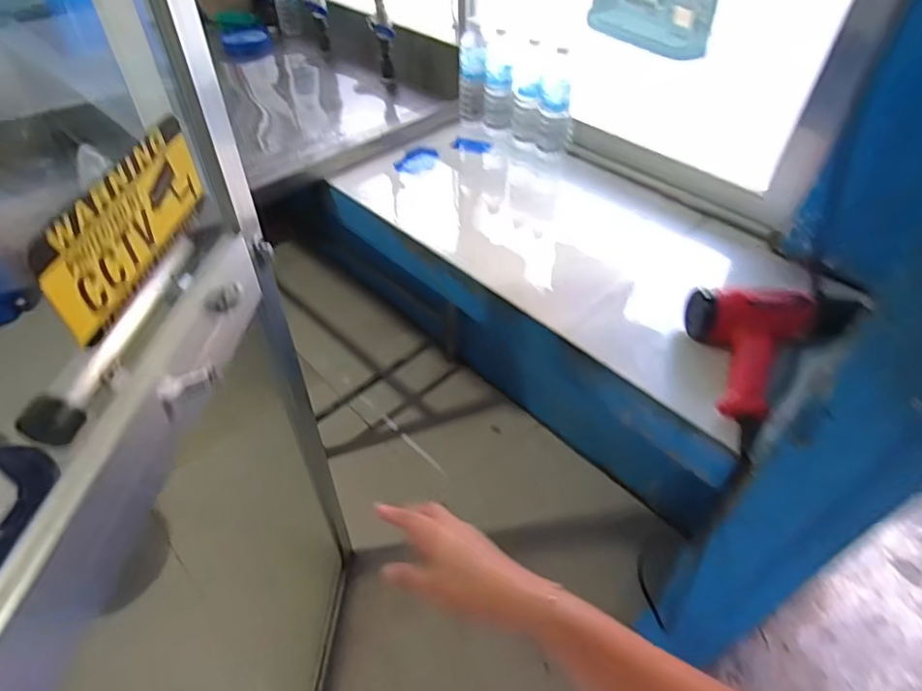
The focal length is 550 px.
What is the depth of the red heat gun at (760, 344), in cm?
67.9
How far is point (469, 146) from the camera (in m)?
1.190
